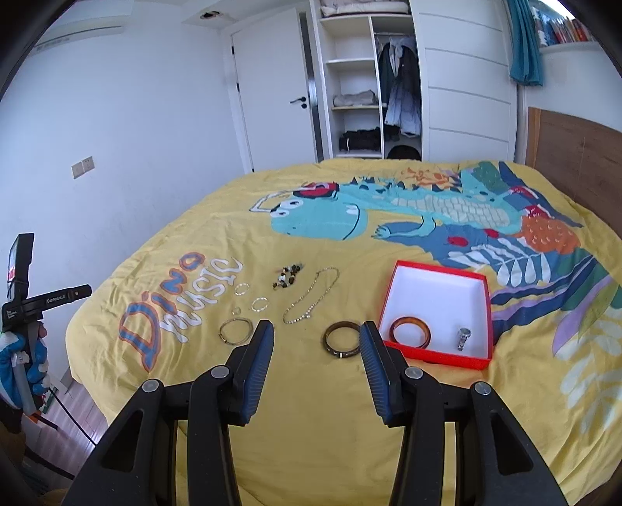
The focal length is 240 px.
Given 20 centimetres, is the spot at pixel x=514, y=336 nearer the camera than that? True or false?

False.

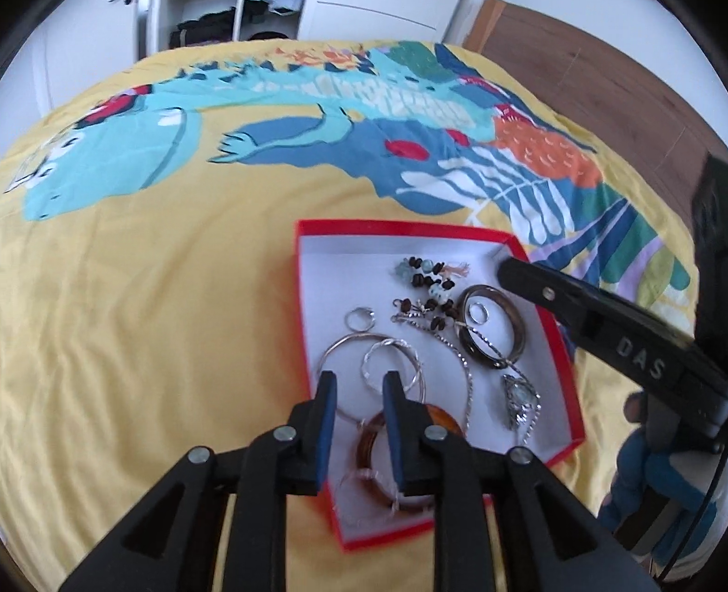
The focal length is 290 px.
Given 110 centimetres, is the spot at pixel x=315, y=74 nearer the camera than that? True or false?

True.

